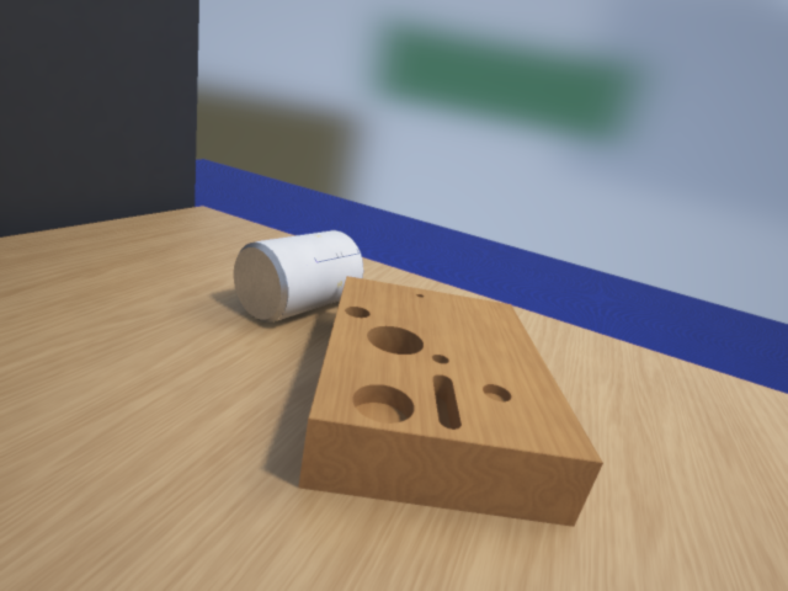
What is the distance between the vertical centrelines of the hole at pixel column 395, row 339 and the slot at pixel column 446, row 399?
about 7.4 cm
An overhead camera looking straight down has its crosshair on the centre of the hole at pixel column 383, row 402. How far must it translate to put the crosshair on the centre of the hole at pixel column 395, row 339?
about 8.0 cm
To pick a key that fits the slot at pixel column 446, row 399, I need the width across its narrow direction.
about 1.3 cm
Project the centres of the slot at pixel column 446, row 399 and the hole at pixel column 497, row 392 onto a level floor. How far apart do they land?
about 3.9 cm
